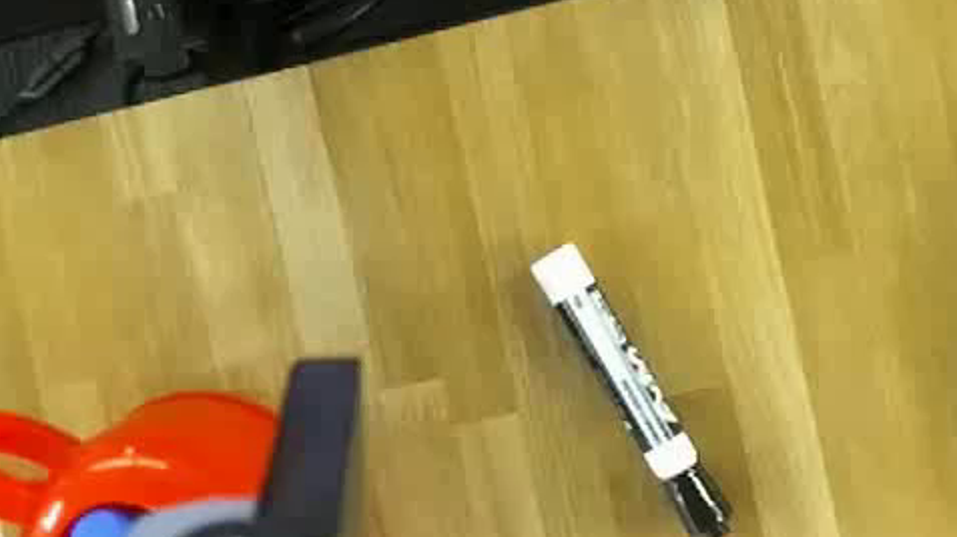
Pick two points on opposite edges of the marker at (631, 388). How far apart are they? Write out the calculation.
True size ≈ 12.1 cm
Opposite edges: (550, 254), (720, 535)
Apparent size = √((720 - 550)² + (535 - 254)²) = 328 px
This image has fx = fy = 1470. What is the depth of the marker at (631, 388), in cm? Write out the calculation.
Distance from the camera = focal length · true size / apparent size = 1470 · 12.1 / 328 = 54.2 cm
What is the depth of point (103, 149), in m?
0.592
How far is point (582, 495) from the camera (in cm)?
56.5
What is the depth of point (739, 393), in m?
0.548
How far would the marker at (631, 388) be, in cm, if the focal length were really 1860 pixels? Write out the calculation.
Distance from the camera = focal length · true size / apparent size = 1860 · 12.1 / 328 = 68.6 cm
